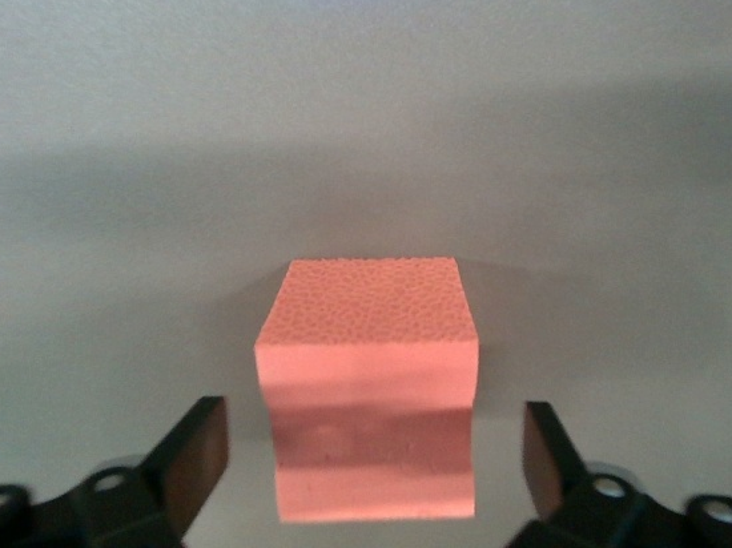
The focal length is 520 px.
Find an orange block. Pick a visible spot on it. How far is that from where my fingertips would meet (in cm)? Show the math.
Where the fingertips would meet: pixel (376, 429), depth ≈ 16.4 cm
Orange block: pixel (367, 382), depth ≈ 13.6 cm
Ahead = object depth − fingertip depth = 13.6 − 16.4 = -2.8 cm
Right of the fingertips ≈ 0.0 cm
Down from the fingertips ≈ -2.3 cm
Straight-line distance = √(ahead² + right² + down²) = √((-2.8)² + 0.0² + (-2.3)²) = 3.6 cm
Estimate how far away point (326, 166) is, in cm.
17.3
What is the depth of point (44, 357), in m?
0.197
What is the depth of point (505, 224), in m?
0.182
